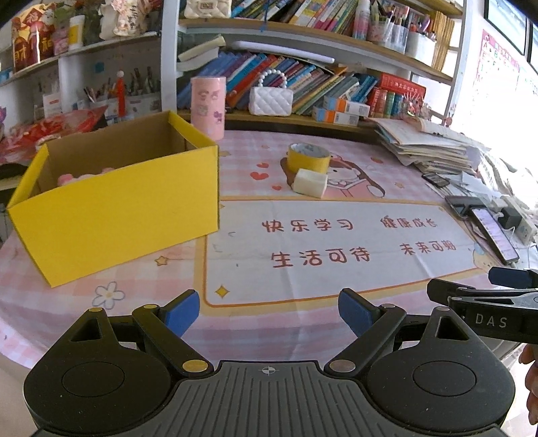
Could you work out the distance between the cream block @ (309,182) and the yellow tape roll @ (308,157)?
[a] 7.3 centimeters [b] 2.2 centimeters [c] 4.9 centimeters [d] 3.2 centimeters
[a] 7.3 centimeters
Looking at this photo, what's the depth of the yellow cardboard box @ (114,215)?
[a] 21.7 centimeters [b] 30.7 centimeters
[a] 21.7 centimeters
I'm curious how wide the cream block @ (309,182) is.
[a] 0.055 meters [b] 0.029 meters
[a] 0.055 meters
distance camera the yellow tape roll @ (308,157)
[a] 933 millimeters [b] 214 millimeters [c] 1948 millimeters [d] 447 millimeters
[d] 447 millimeters
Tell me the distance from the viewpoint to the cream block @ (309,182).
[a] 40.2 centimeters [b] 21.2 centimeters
[a] 40.2 centimeters
